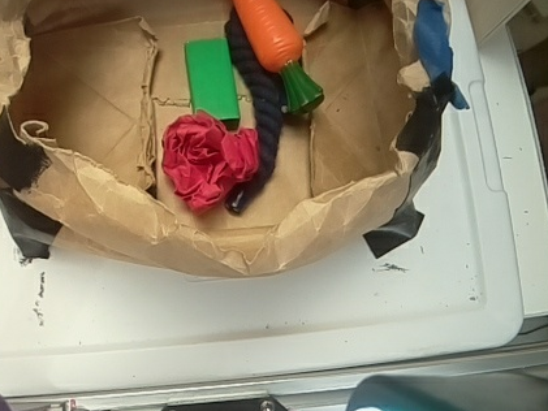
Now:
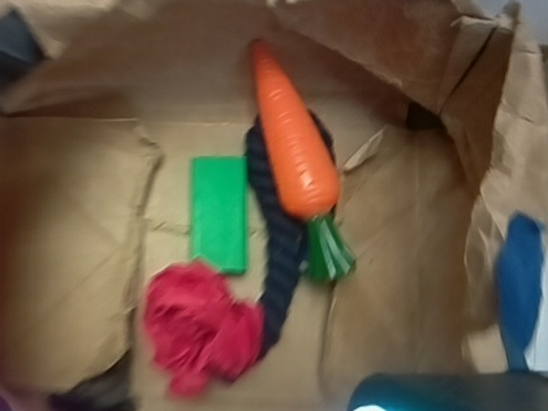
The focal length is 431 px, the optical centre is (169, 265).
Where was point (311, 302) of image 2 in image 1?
[295, 144]
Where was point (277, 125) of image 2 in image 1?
[247, 3]
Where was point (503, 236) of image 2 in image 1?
[414, 14]
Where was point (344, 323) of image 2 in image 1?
[324, 155]
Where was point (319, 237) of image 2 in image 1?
[292, 78]
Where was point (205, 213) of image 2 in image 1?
[201, 82]
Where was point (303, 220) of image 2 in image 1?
[278, 69]
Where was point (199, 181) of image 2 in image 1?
[194, 58]
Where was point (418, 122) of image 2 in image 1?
[357, 2]
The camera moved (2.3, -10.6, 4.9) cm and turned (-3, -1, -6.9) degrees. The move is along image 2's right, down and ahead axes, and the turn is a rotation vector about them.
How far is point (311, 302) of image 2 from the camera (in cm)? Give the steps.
Match in image 1: (295, 144)
Lens distortion: small
Without the rotation = (295, 144) rotated by (3, 1, 6.9) degrees = (321, 136)
Shift in y = 136 - 302 = -166 px
Pixels from centre = 136 - 265 = -129 px
Depth = (focal length * move down - pixels from centre * move ahead) / shift = (431 * (-10.6) - (-129) * 4.9) / (-166) = (-4568.6 - (-632.1)) / (-166) = -3936.5 / (-166) = 23.7 cm
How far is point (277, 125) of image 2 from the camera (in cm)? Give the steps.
Match in image 1: (247, 3)
Lens distortion: too large to triangulate
Estimated depth: about 21.1 cm
